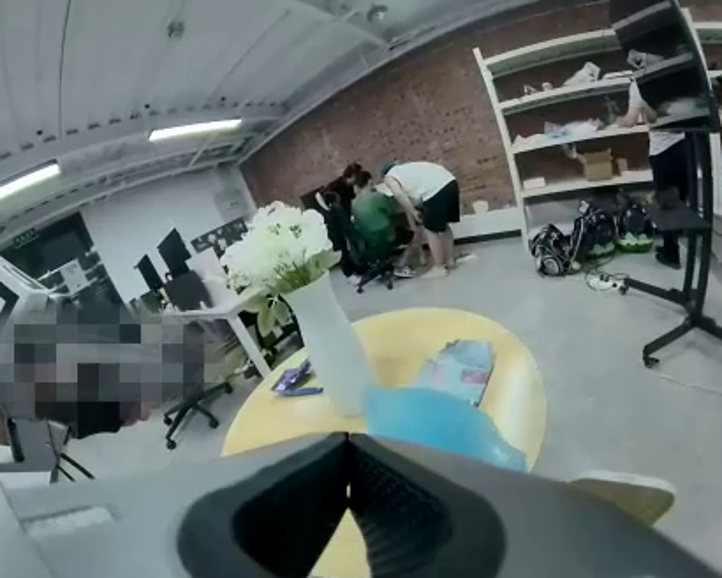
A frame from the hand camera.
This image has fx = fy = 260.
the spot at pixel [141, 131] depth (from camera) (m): 2.20
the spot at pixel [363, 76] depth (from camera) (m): 3.04
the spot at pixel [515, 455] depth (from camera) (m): 0.21
